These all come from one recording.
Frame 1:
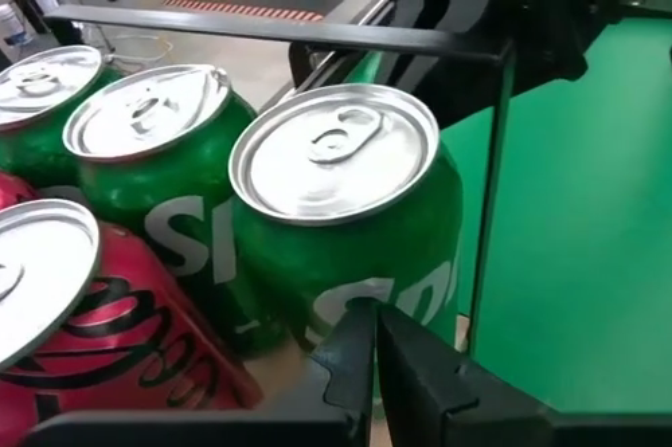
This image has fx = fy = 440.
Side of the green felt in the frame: right.
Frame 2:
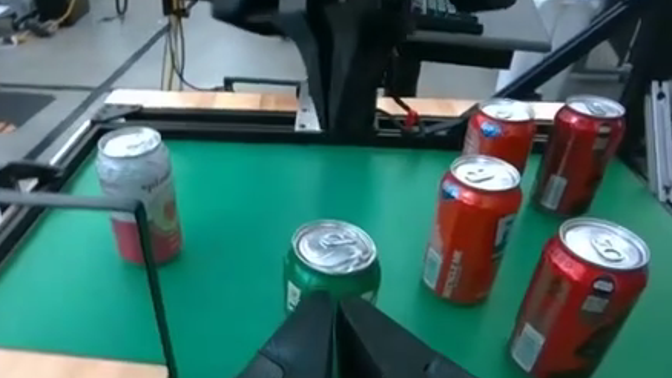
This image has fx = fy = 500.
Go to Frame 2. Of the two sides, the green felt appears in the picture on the left.
